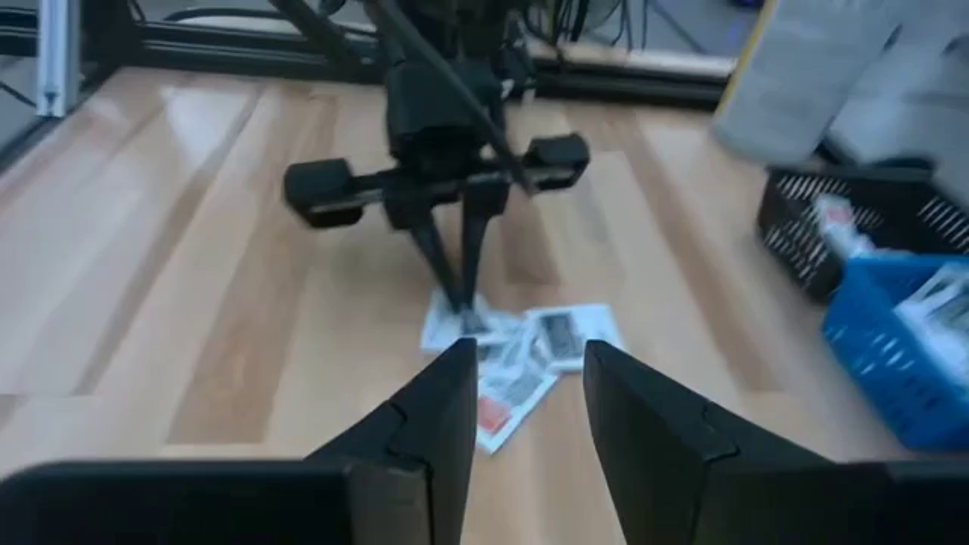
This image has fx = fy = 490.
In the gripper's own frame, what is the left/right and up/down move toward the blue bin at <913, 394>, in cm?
22.3 centimetres to the right, then 9.9 centimetres down.
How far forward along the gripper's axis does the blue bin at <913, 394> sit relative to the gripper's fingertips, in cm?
Roughly 13.0 centimetres.
